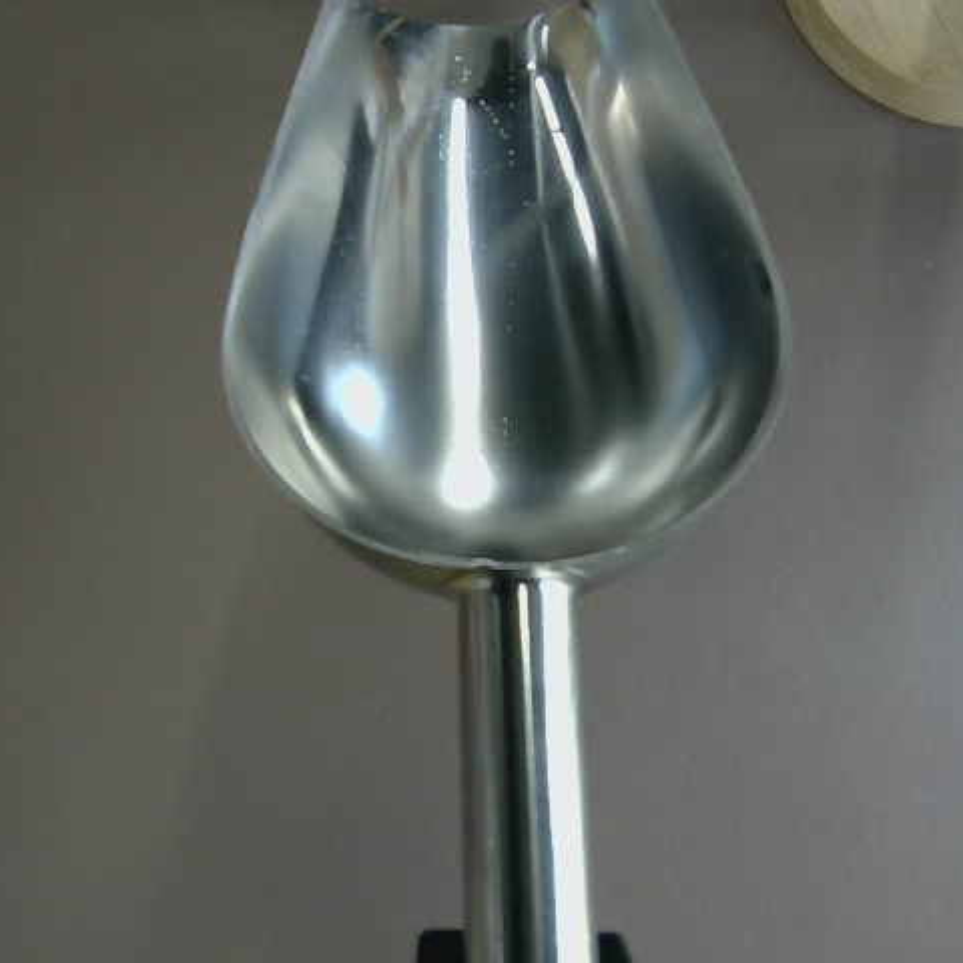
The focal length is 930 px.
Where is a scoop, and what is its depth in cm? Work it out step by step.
Position in the image: (508, 330)
Endpoints: (225, 372), (683, 521)
Size in pixels = √((683 - 225)² + (521 - 372)²) = 482 px
Physical size ≈ 7.7 cm
Distance from the camera = focal length · physical size / size in pixels = 930 · 7.7 / 482 = 14.9 cm
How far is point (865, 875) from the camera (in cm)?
31.1
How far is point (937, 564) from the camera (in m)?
0.331
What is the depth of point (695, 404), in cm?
15.5
